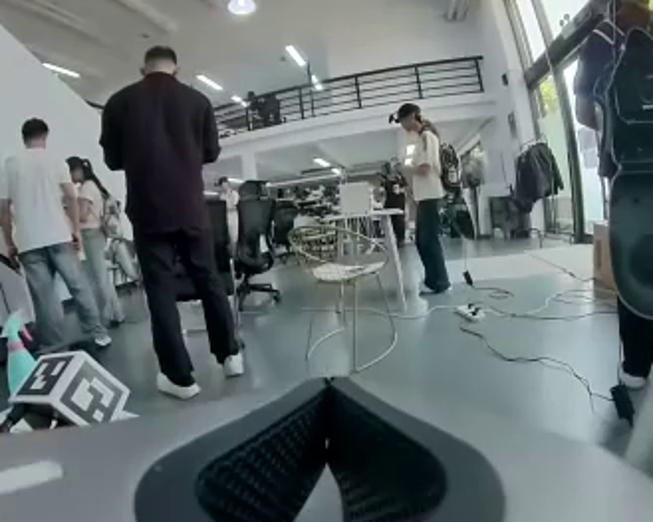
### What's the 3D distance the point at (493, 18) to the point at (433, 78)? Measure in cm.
Around 153.0 cm.

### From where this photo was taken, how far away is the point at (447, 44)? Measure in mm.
Around 4679 mm.

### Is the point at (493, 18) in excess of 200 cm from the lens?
Yes.

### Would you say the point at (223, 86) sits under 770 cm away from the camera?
Yes.

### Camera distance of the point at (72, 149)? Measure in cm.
Around 313.2 cm.

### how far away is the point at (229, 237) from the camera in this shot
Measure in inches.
Around 84.2 in.

